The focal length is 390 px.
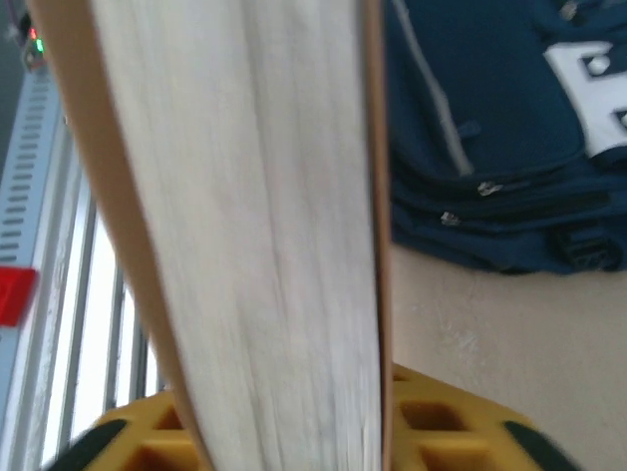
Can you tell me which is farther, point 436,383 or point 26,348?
point 26,348

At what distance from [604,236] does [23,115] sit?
51.6cm

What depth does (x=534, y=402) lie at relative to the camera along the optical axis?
0.28 metres

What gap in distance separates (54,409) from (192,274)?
319 millimetres

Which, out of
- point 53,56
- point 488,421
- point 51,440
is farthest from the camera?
point 51,440

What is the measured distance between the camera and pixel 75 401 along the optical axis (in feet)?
0.94

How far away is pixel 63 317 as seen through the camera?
306 mm

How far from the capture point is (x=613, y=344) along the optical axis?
29.6 cm

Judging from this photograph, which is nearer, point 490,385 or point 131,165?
point 131,165

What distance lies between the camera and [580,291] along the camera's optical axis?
1.020 ft

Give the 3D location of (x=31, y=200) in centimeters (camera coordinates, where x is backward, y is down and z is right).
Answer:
(-34.1, -3.1, -24.8)

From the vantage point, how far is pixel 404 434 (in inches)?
2.36

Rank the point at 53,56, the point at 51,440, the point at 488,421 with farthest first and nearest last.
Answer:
the point at 51,440, the point at 488,421, the point at 53,56

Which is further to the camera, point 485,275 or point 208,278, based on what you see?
point 485,275

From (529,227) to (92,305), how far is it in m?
0.34

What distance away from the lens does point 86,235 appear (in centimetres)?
33.0

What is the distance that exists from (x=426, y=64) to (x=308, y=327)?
324mm

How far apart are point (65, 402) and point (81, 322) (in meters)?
0.06

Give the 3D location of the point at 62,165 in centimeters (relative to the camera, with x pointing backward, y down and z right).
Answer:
(-35.4, -6.4, -23.0)

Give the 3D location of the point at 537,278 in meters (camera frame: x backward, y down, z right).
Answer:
(-0.315, 0.035, 0.183)

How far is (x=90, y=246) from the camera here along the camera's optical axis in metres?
0.33

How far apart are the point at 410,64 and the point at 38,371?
375mm

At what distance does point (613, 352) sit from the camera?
29.4cm
